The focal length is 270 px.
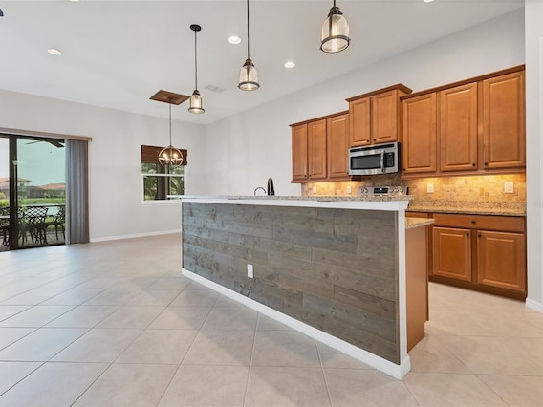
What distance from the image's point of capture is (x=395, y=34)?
3.58 meters

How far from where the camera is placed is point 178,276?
3678 millimetres

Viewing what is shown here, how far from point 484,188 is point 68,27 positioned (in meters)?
5.58

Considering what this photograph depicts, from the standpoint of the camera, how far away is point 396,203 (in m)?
1.60

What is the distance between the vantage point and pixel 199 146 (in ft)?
26.4

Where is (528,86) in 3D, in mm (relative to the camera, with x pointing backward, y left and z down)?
(-2670, -2476, -1134)

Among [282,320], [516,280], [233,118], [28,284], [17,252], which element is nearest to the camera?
[282,320]

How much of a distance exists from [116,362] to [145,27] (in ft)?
12.0

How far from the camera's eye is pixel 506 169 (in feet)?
9.82

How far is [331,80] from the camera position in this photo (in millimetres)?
4943

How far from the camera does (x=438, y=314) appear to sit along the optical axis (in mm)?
2551

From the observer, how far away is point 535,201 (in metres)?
2.62

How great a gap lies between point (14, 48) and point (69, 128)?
2397 millimetres

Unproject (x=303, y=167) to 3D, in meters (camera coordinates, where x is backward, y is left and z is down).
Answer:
(-4.99, -0.59, -0.67)

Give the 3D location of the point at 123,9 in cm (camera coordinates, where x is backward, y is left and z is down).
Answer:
(-295, 168, -220)

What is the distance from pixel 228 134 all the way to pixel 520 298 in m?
6.55

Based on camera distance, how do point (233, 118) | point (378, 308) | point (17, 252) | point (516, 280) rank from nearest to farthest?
point (378, 308)
point (516, 280)
point (17, 252)
point (233, 118)

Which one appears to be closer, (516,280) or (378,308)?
(378,308)

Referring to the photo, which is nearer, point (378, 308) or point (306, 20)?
point (378, 308)

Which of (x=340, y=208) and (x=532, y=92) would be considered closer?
(x=340, y=208)

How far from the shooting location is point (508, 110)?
2.95 m

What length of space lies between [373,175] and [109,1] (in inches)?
160

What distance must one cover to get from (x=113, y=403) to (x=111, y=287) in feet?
7.09
